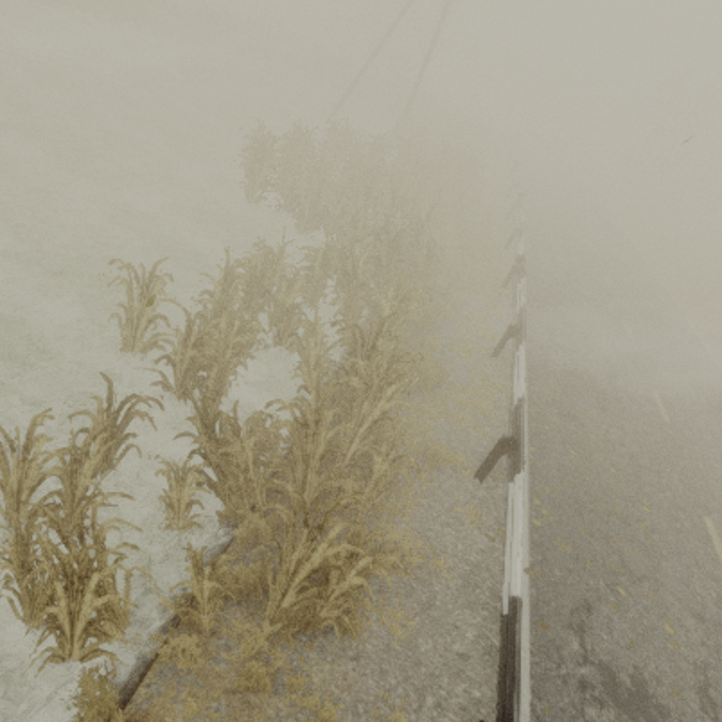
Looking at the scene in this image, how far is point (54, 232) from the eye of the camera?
12161 millimetres

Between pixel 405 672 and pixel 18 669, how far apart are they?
12.8 ft

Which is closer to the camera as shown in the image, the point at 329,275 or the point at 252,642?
the point at 252,642

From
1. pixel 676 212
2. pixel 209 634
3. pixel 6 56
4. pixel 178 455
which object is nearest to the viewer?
pixel 209 634

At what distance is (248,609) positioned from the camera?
19.1 ft

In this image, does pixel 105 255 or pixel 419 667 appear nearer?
pixel 419 667

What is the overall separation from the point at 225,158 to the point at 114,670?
18995 mm

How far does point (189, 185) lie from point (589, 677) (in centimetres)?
1595

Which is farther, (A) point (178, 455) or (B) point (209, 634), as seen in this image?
(A) point (178, 455)

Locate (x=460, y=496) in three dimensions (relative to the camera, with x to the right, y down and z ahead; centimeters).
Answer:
(154, 216, 896)

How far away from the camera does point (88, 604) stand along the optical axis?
4.46m

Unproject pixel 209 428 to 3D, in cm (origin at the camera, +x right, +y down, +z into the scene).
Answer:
(-191, 86, 702)

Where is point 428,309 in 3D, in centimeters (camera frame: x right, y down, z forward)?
(148, -109, 1356)

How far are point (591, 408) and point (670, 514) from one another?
3.16 m

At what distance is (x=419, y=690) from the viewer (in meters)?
5.79

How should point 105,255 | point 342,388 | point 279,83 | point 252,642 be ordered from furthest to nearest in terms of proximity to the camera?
point 279,83, point 105,255, point 342,388, point 252,642

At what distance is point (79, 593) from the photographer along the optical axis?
4.42 metres

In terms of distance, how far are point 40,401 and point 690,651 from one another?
9615 millimetres

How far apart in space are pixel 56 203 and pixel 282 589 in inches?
455

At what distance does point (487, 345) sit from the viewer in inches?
570

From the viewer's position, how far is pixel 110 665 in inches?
202
